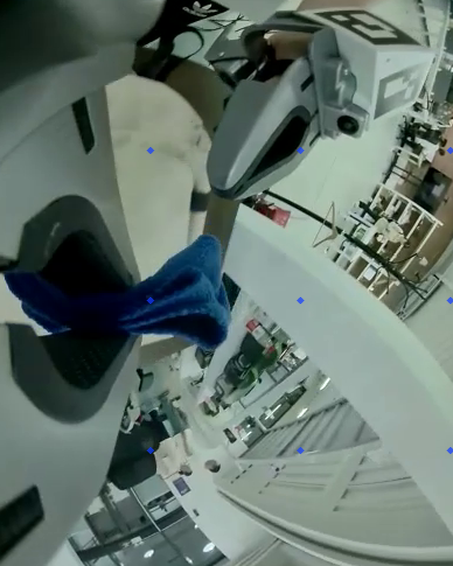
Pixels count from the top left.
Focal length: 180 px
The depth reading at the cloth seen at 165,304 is 8.8 centimeters.
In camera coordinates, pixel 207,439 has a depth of 365.0 centimeters.
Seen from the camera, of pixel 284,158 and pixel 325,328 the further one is pixel 325,328.
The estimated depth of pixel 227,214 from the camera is 42.1 centimeters.
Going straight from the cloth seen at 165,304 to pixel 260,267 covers 51.5 centimeters.
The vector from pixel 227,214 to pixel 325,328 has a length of 39.2 centimeters.
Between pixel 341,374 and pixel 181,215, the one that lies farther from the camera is pixel 341,374.
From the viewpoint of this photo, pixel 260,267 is 57.9 centimeters away.
